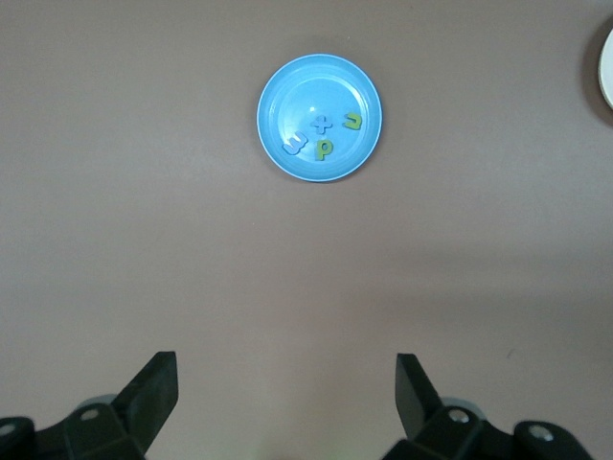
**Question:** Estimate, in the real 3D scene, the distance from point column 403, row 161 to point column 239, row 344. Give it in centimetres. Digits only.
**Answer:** 43

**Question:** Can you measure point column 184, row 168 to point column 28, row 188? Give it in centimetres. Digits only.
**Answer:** 28

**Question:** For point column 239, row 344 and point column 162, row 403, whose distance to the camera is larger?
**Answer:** point column 239, row 344

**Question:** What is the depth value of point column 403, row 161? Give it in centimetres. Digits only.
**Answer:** 62

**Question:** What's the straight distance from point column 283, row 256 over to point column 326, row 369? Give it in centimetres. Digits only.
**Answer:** 22

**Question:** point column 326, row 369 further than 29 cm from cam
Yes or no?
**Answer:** yes

